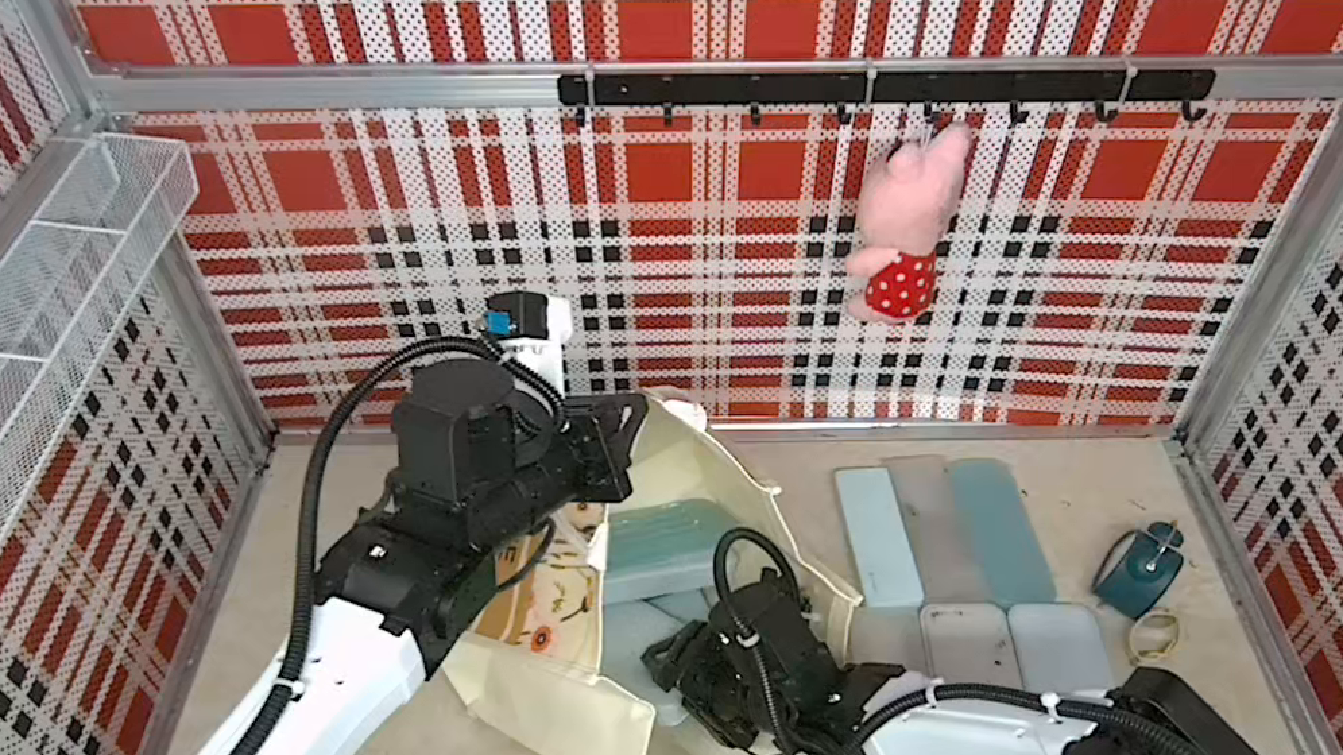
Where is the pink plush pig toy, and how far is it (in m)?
(905, 200), 0.933 m
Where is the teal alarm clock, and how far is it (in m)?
(1138, 569), 1.000 m
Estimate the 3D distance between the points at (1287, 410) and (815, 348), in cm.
53.4
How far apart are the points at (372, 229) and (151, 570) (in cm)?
43.3
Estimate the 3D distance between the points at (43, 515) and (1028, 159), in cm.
99.3
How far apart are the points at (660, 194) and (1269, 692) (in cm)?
81.6
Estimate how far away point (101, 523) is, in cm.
96.4
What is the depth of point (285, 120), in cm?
95.6
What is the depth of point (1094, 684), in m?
0.98
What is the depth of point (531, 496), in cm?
62.3
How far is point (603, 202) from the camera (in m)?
1.04
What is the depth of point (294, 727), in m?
0.48
